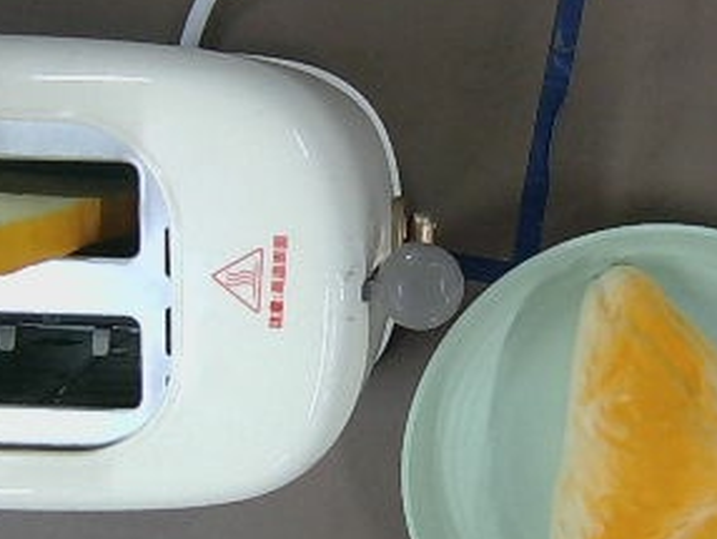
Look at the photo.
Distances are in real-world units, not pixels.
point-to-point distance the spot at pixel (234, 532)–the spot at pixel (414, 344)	11.1 centimeters
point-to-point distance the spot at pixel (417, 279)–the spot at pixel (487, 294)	12.0 centimeters
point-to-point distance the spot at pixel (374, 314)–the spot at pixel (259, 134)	5.9 centimeters
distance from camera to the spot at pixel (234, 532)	48.7 centimeters
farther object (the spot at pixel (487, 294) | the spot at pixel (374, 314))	the spot at pixel (487, 294)
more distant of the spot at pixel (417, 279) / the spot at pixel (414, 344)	the spot at pixel (414, 344)
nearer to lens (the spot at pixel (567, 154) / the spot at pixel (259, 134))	the spot at pixel (259, 134)
